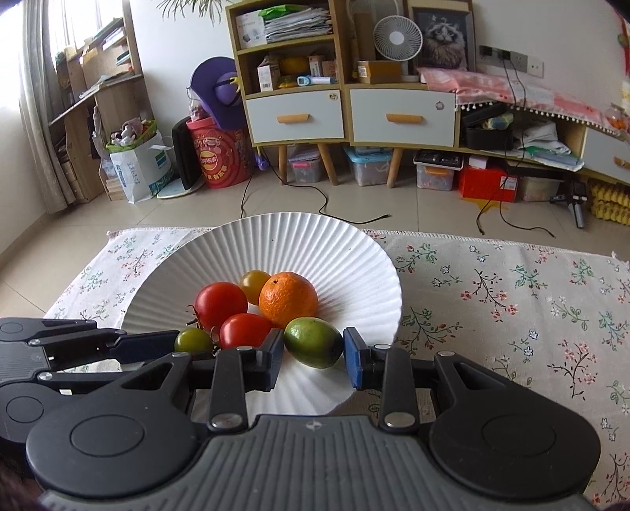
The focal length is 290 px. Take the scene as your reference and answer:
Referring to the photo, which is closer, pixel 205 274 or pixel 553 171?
pixel 205 274

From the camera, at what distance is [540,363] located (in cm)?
16.0

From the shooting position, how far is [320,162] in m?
1.109

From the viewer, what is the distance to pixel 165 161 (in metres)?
1.353

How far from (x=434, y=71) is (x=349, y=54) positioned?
0.991 ft

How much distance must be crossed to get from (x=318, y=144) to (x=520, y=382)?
3.382 ft

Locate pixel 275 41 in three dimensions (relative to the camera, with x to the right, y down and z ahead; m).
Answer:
(-0.127, -0.769, 0.771)

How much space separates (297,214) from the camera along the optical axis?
0.872ft

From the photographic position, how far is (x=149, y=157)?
1246mm

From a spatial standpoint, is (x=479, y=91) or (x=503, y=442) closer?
(x=503, y=442)

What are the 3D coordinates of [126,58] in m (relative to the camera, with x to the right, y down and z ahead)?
(-1.086, -1.220, 1.109)

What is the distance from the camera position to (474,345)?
0.612 ft

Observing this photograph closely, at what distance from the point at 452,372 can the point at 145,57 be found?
1826 millimetres

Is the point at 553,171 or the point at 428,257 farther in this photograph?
the point at 553,171

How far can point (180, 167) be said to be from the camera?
3.804ft

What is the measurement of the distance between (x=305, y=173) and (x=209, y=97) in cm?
51.2

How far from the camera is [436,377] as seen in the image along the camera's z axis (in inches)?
3.33

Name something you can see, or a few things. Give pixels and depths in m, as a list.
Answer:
- floral tablecloth [512,282]: 0.222 m
- green mango-like fruit [313,342]: 0.137 m
- white ribbed plate [354,259]: 0.221 m
